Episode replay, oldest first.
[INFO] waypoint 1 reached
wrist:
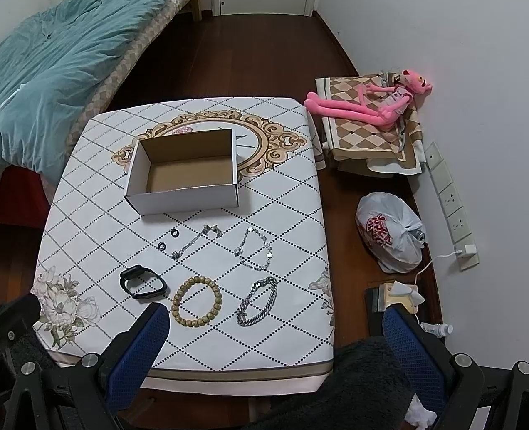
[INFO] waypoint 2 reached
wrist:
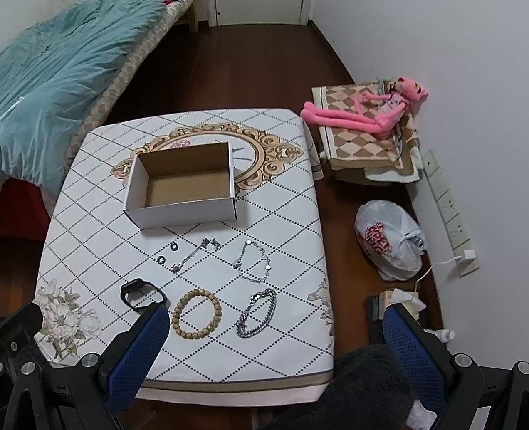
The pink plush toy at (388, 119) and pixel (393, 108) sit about 8.0 cm from each other.
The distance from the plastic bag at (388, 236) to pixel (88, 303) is 78.1 cm.
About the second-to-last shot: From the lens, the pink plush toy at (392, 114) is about 73.6 cm away.
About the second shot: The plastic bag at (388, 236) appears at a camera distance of 71.5 cm.
